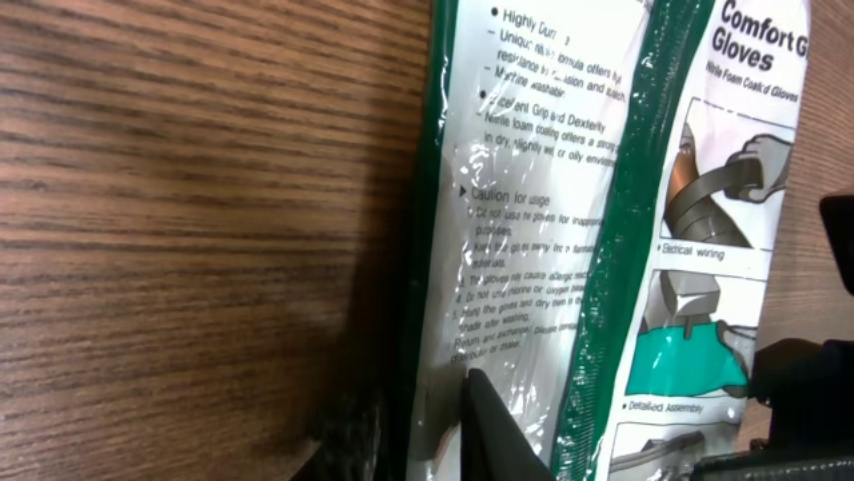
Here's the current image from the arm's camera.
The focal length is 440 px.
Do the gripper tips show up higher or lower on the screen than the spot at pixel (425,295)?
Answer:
Lower.
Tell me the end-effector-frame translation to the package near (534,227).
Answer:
Right: 0.026 m, then up: 0.031 m, then forward: 0.022 m.
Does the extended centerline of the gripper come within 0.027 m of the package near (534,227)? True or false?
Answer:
False.
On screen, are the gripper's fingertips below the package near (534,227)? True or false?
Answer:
True.
